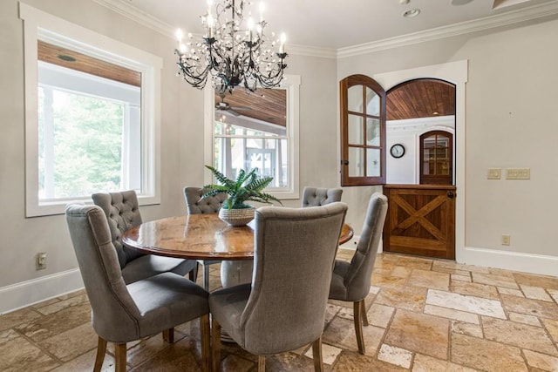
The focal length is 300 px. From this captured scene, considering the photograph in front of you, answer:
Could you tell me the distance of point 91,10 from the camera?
2.87 metres

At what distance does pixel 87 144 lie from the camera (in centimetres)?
313

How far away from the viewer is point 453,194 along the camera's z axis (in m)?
3.75

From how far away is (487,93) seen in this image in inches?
137

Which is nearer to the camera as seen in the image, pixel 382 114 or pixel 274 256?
pixel 274 256

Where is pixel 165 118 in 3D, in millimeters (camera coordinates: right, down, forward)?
(-1383, -816, 3609)

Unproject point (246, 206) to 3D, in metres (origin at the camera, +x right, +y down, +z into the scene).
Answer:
(-0.24, 0.15, 2.14)

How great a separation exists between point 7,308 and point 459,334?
3.43 metres

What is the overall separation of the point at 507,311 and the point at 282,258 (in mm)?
2347

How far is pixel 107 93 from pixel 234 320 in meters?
3.11

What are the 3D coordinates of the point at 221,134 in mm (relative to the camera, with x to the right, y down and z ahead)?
(-790, -701, 4043)

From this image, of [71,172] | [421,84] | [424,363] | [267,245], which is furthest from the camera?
[421,84]

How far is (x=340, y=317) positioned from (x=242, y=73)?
204 cm

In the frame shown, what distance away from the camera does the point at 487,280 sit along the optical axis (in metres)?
3.09

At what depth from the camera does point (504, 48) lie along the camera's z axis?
11.1ft

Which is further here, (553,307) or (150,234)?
(553,307)

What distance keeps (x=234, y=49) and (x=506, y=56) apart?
123 inches

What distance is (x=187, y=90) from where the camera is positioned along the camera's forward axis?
382 centimetres

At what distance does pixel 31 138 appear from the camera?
97.6 inches

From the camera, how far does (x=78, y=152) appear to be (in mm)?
3055

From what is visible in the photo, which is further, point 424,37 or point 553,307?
point 424,37

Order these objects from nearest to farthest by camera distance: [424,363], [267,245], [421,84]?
1. [267,245]
2. [424,363]
3. [421,84]

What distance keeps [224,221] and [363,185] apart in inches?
89.4
